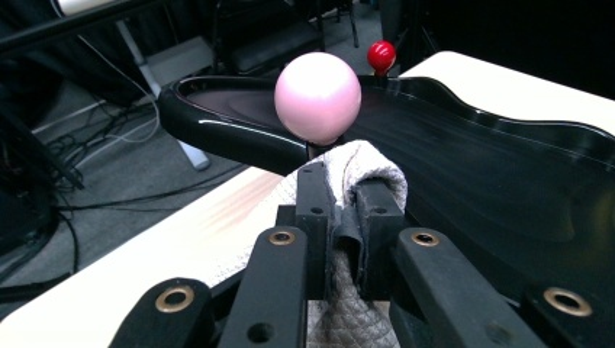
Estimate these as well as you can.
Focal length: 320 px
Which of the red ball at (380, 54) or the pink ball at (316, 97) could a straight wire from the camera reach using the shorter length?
the pink ball
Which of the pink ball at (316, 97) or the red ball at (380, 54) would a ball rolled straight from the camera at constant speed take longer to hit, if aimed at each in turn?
the red ball
